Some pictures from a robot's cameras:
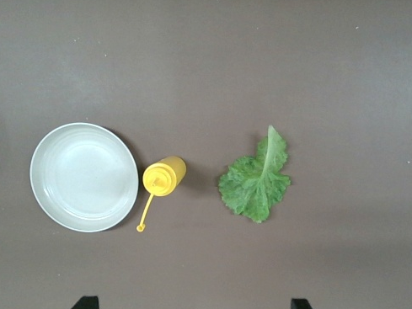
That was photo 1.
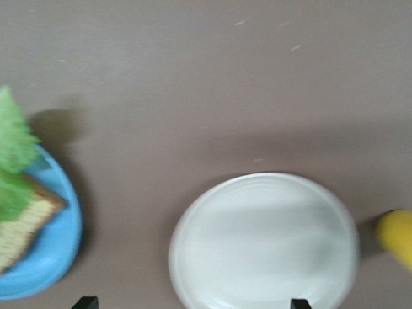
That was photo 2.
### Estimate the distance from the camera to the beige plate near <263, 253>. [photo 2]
Close to 0.360 metres.

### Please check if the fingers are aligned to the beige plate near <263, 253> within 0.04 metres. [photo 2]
no

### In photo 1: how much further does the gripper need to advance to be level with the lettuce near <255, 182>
Something like 0.415 metres.

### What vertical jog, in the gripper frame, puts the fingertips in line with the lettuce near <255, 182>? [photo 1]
Go 0.021 metres up.

